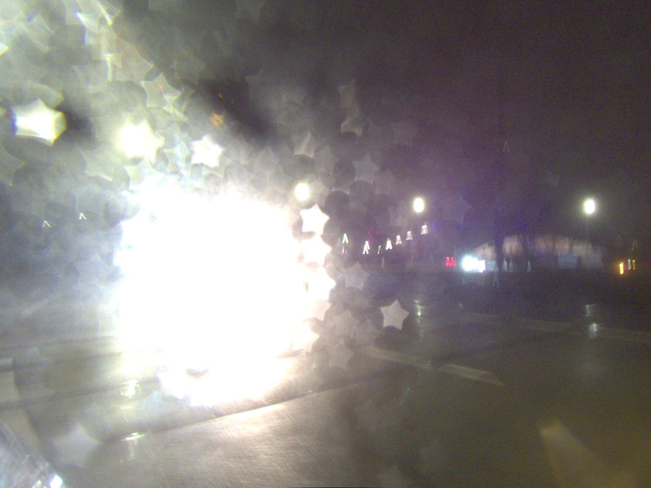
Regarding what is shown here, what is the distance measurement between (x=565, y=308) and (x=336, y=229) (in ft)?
193

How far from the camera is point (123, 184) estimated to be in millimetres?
36595

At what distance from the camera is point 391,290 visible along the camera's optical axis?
56.4 ft

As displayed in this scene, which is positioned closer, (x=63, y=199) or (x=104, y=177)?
(x=63, y=199)

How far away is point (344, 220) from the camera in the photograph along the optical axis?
7032 centimetres

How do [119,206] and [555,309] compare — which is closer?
[555,309]

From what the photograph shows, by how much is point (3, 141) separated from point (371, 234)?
51.9 m

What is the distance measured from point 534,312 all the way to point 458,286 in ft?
22.7

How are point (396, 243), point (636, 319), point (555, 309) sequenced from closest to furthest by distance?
1. point (636, 319)
2. point (555, 309)
3. point (396, 243)

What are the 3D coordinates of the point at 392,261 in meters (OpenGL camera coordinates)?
(12.61, -3.15, -76.06)

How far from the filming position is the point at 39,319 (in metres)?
9.67

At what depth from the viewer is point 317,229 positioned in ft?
149

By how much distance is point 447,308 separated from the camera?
11.1 metres

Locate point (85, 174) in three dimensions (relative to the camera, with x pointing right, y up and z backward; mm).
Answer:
(-15214, 4305, -26227)

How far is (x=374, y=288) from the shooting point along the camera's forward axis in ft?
57.8

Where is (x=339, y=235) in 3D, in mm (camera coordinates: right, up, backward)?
(2467, 1376, -70155)

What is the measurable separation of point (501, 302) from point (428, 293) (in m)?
3.19

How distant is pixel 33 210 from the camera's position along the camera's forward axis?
25807 mm

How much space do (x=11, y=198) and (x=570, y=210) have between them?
8576 cm

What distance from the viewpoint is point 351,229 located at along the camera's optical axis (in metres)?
70.1

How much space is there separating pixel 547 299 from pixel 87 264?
156ft

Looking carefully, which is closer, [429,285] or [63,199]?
[429,285]

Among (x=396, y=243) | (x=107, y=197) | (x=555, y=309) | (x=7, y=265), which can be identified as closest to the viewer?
(x=555, y=309)
